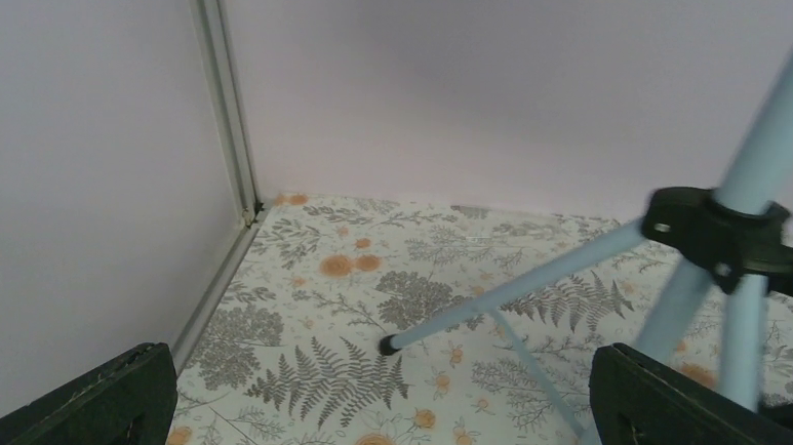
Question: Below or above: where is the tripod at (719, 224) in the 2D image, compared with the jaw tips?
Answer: Above

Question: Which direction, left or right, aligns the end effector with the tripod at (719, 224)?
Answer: Right

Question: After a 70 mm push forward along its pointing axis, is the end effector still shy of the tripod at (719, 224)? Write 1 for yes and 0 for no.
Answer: 1

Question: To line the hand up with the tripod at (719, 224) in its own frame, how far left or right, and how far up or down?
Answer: Right by 155 mm, down by 21 mm

